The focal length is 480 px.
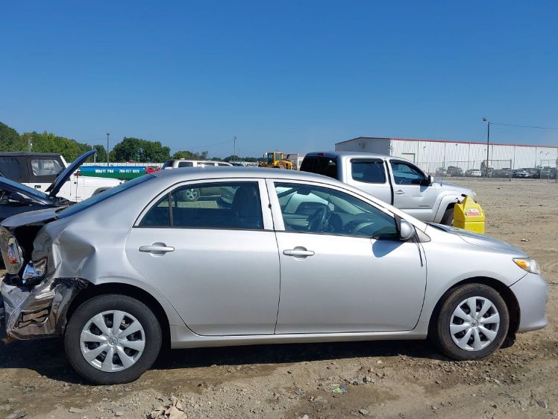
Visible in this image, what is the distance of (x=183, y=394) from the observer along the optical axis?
3.58m

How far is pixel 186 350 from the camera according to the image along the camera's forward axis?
14.5ft

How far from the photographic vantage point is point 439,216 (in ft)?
34.1

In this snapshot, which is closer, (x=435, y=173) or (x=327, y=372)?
(x=327, y=372)

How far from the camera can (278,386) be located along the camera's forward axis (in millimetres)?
3743

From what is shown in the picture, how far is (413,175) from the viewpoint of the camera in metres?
10.3

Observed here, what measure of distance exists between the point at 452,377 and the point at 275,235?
1856 millimetres

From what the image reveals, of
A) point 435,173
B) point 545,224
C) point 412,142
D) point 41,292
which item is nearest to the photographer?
point 41,292

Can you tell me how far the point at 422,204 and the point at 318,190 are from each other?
6.57 meters

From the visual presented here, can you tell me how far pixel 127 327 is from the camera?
143 inches

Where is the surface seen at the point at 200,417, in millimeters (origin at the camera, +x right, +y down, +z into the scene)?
(-541, 1430, 3279)

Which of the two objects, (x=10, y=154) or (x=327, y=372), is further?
(x=10, y=154)

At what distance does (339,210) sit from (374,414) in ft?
5.53

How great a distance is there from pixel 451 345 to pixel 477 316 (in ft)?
1.11

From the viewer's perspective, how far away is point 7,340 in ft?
11.9

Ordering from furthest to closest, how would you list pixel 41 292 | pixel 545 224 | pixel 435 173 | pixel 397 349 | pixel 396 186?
pixel 435 173, pixel 545 224, pixel 396 186, pixel 397 349, pixel 41 292

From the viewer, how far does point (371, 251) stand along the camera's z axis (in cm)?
395

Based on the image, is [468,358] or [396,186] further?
[396,186]

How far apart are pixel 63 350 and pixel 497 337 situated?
3.88 meters

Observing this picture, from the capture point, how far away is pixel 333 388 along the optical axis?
12.2ft

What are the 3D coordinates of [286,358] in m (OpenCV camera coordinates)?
(0.06, 1.33, 4.24)

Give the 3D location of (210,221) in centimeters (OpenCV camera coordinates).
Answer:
(-56, 10, 391)

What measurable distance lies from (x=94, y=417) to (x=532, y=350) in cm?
384
